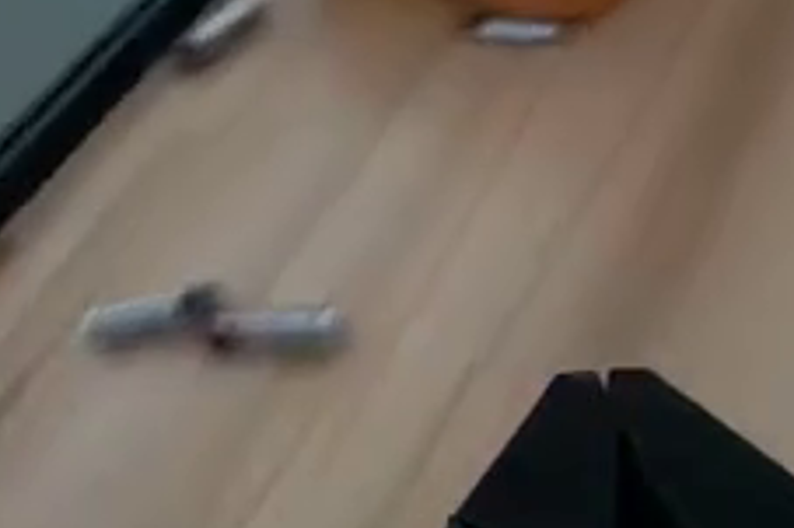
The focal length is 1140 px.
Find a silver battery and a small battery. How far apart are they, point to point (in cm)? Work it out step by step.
Silver battery: at (285, 330), depth ≈ 40.1 cm
Small battery: at (215, 33), depth ≈ 51.2 cm
Offset in the image plane ≈ 13.5 cm
Depth offset = 51.2 - 40.1 = 11.1 cm
Distance = √(offset in the image plane² + depth offset²) = √(13.5² + 11.1²) = 17.5 cm
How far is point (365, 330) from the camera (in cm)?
39.7
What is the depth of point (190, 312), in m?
0.406
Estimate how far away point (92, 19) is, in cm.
205.7
